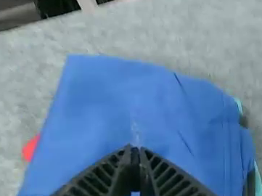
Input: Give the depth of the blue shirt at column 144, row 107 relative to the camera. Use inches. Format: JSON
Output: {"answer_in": 11.3}
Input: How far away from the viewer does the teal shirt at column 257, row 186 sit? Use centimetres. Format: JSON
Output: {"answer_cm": 29.1}
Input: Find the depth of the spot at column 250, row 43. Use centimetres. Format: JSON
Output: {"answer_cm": 38.9}
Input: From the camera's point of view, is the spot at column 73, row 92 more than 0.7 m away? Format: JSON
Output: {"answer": false}
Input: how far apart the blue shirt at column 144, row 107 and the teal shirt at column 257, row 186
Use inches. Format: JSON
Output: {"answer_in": 5.0}
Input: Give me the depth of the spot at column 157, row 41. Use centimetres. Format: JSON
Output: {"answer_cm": 40.0}
